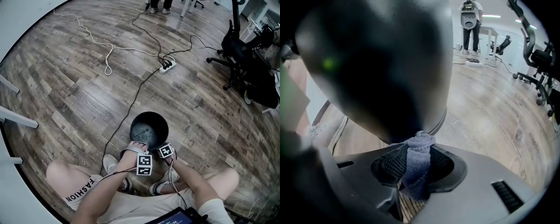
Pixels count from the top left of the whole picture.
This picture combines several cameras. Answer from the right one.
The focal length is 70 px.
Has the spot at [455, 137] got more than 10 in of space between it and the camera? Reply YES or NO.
NO.
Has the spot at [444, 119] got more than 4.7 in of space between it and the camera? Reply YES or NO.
YES.
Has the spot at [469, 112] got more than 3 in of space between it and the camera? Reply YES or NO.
YES.
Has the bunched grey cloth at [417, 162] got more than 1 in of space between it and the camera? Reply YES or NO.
YES.
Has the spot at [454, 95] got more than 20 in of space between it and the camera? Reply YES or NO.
NO.
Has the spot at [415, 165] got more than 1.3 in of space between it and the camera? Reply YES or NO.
YES.
